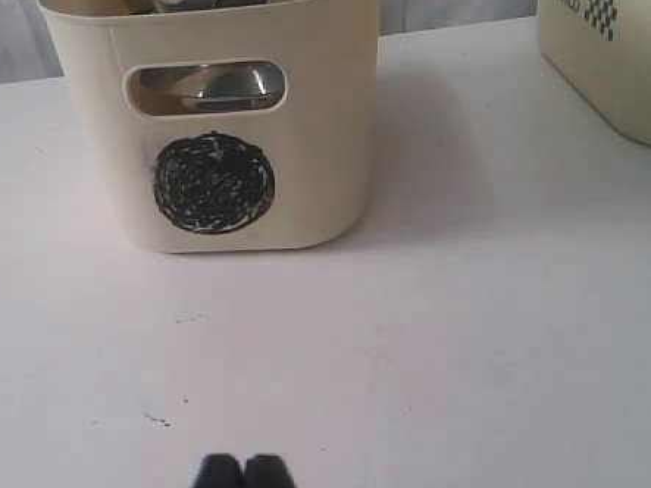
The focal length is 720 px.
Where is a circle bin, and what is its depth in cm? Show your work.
Position in the image: (213, 125)
Opposite edges: (88, 124), (371, 124)
Apparent size = 371 - 88 = 283 px
True size ~ 15.1 cm
Depth = focal length * true size / apparent size = 720 * 15.1 / 283 = 38.4 cm
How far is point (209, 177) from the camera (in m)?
0.388
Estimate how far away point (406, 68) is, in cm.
61.6
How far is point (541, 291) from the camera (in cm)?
37.4
